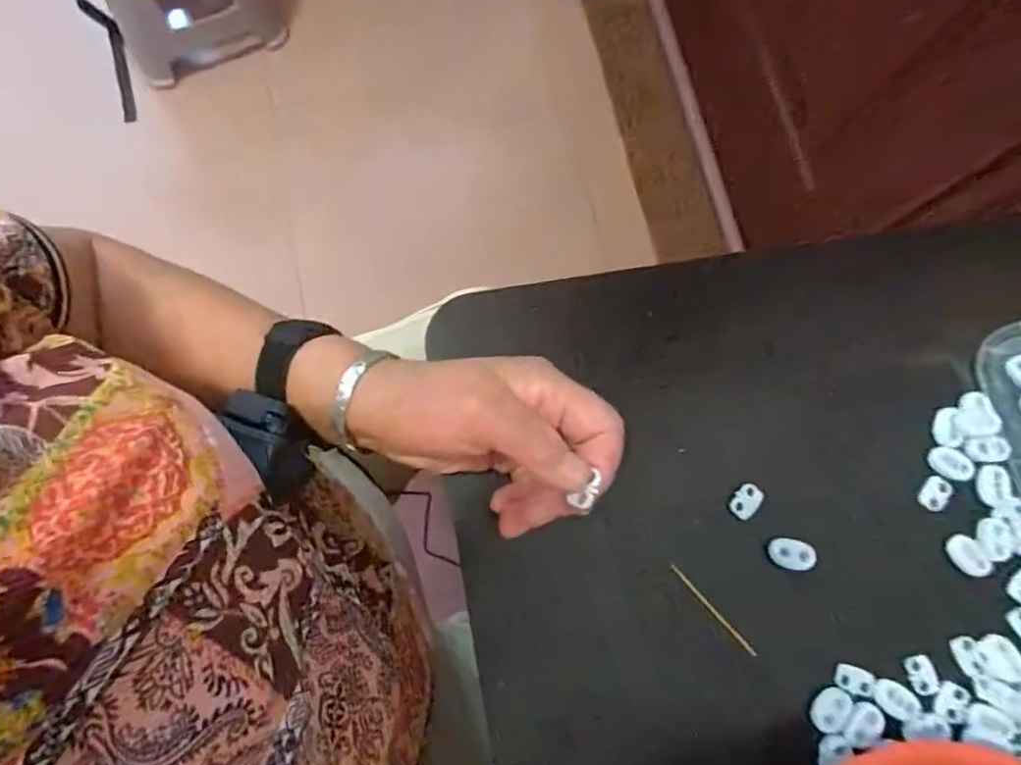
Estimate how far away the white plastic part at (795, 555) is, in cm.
29.9
